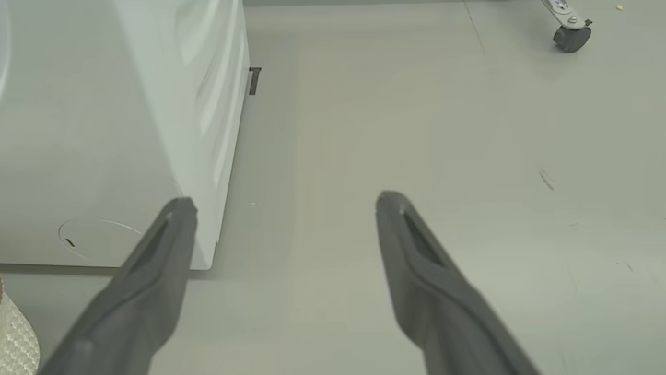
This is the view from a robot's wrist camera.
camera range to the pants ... Not in this picture.
Euclidean distance point <452, 9> to the caster wheel at <568, 39> ... 23.2 centimeters.
depth of point <84, 173> ... 40.1 centimeters.
true distance point <310, 44> to point <25, 24> ... 65.3 centimeters.
